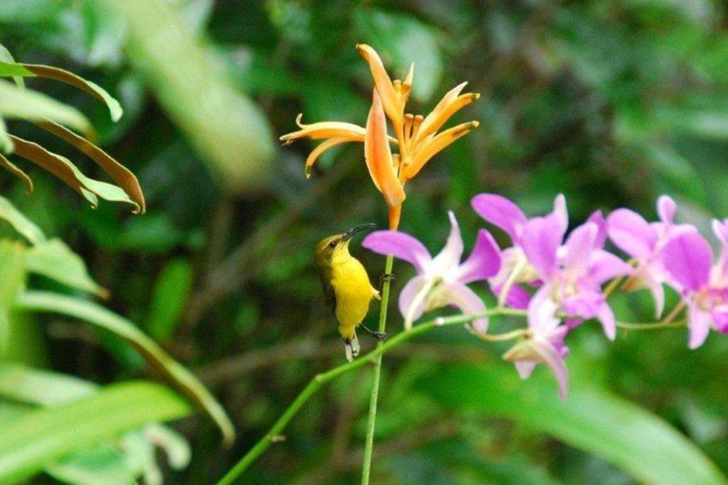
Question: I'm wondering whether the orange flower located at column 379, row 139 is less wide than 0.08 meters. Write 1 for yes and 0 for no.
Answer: 0

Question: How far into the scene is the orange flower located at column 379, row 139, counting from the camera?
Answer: 80.1 centimeters

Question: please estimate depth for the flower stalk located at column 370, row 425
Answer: 79.5 centimeters

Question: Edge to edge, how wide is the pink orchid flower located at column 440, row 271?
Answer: 7.2 centimeters

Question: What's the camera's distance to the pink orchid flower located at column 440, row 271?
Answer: 86.8 centimeters

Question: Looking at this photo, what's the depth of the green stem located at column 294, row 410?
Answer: 78.5 centimeters

